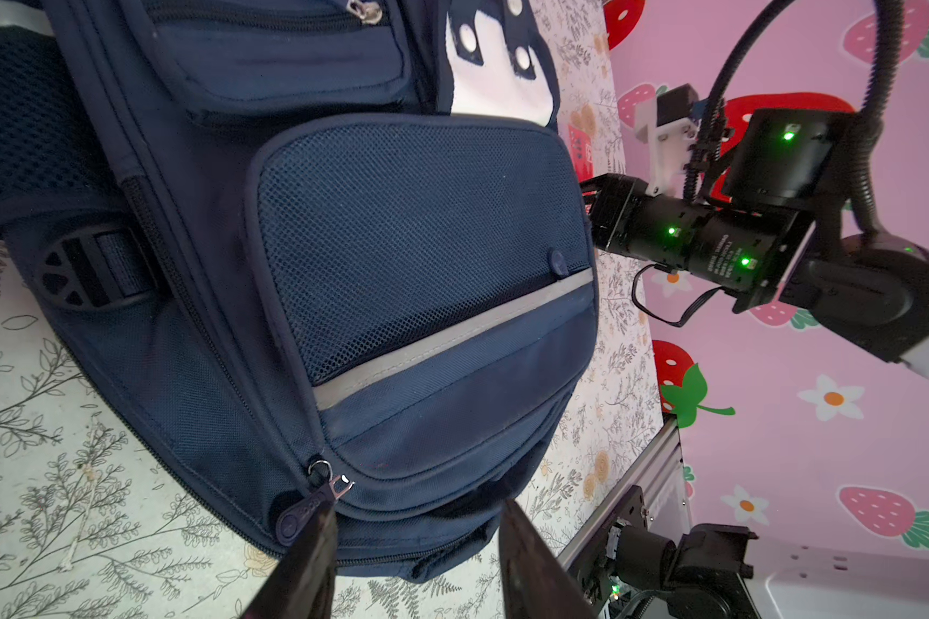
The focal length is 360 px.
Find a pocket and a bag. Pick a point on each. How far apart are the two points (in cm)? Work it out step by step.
Pocket: pixel (257, 45), depth ≈ 15.7 cm
Bag: pixel (318, 290), depth ≈ 14.9 cm
Offset in the image plane ≈ 10.4 cm
Depth offset = 15.7 − 14.9 = 0.8 cm
Straight-line distance = √(offset in the image plane² + depth offset²) = √(10.4² + 0.8²) = 10.4 cm
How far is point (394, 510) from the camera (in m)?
0.187
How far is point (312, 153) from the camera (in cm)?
15.1
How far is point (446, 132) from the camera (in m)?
0.194
